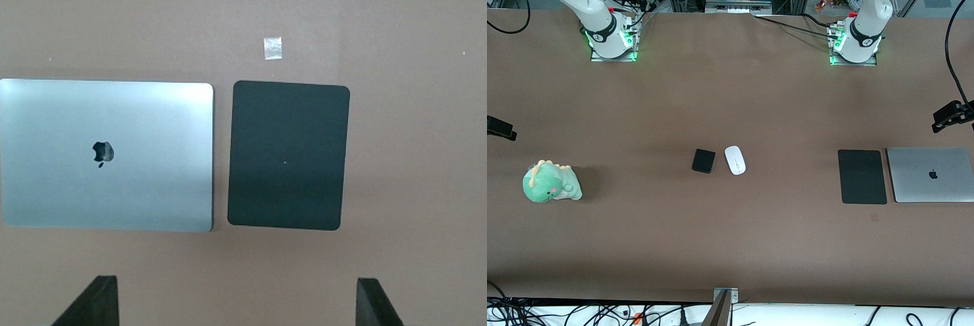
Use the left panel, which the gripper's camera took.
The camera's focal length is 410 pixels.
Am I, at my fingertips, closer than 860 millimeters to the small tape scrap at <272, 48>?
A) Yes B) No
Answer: A)
